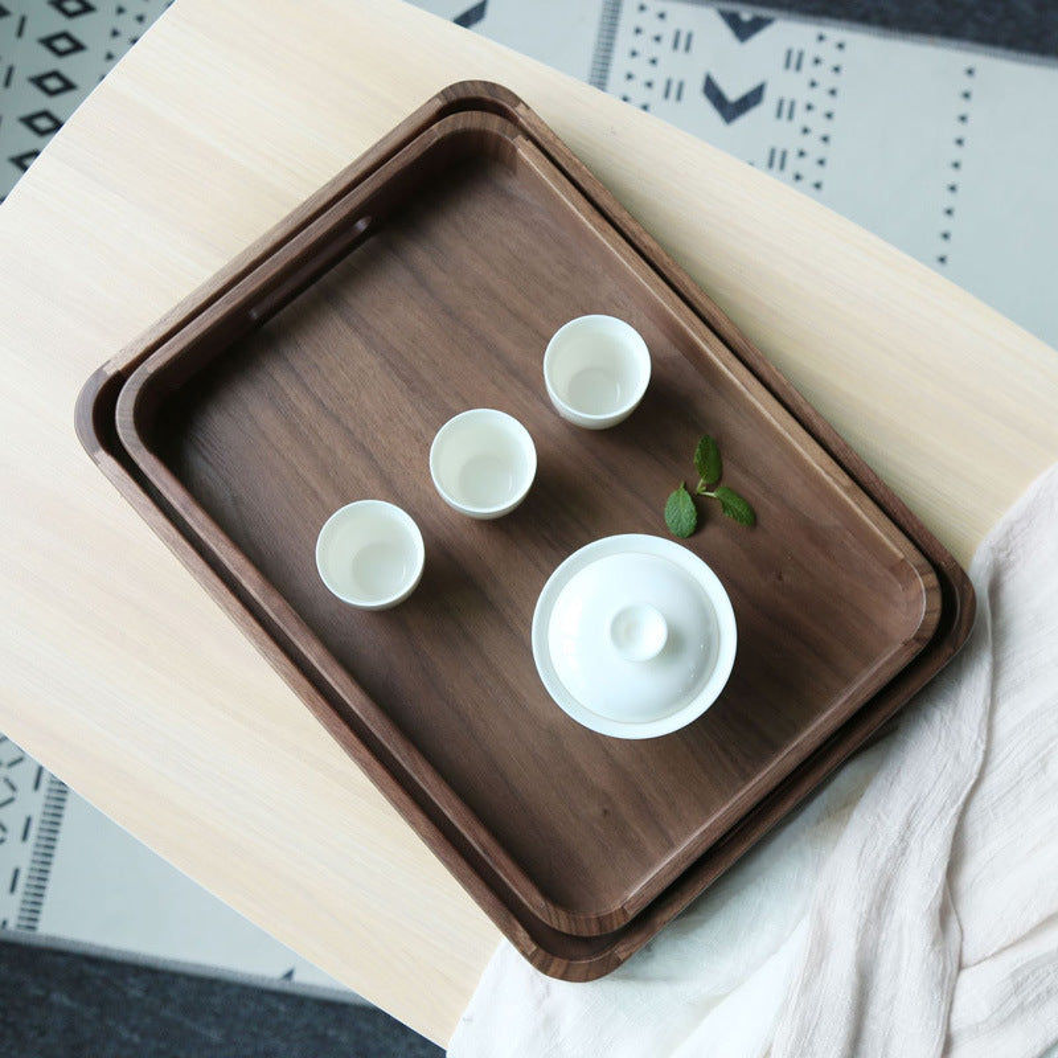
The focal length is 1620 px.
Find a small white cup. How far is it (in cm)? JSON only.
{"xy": [597, 370], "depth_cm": 83.5}
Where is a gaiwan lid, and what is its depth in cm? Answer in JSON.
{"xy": [634, 635], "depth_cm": 74.8}
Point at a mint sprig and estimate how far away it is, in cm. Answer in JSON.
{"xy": [709, 489], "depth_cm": 81.5}
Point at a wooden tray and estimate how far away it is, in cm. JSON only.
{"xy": [455, 653], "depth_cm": 80.7}
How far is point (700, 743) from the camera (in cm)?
79.5
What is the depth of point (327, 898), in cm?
81.5
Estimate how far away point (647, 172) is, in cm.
85.8
